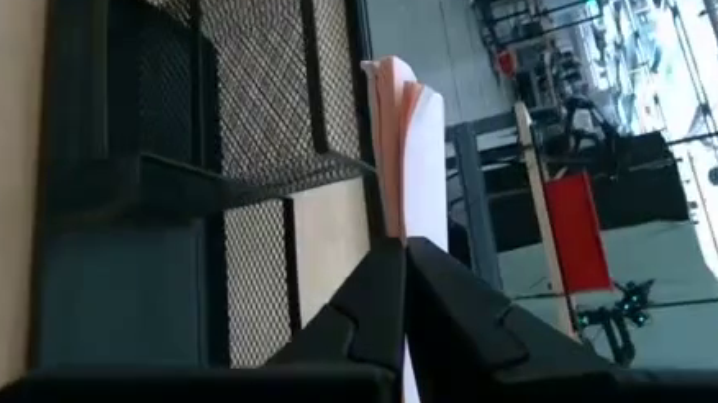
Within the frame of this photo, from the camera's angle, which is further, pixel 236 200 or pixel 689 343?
pixel 689 343

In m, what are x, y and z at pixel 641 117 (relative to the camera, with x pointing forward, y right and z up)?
(3.201, 1.711, 0.514)

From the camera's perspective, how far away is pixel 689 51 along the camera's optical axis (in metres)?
3.063

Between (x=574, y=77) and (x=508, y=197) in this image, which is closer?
(x=508, y=197)

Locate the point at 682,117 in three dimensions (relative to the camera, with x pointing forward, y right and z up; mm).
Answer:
(3104, 1900, 498)

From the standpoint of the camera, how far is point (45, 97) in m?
0.209

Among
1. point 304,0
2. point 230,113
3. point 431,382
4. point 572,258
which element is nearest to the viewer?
point 431,382

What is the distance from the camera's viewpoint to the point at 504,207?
2344 millimetres

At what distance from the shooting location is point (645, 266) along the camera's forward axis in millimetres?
2358

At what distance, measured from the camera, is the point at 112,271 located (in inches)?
8.76

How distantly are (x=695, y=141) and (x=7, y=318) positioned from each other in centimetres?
354.1

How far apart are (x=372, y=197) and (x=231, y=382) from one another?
0.475 metres

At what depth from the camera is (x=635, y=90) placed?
322.0 centimetres

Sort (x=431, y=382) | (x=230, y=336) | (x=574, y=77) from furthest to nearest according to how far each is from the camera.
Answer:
1. (x=574, y=77)
2. (x=230, y=336)
3. (x=431, y=382)

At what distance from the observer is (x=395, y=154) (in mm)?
115

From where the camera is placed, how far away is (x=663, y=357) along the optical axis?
7.544 ft

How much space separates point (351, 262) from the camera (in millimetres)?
451

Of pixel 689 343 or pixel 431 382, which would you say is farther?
pixel 689 343

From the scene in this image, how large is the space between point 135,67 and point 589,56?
3.576 m

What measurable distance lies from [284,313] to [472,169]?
2217 mm

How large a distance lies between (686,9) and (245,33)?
3.593m

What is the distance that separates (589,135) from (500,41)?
127.6cm

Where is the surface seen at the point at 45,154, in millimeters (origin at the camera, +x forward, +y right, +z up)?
(204, -123, 18)
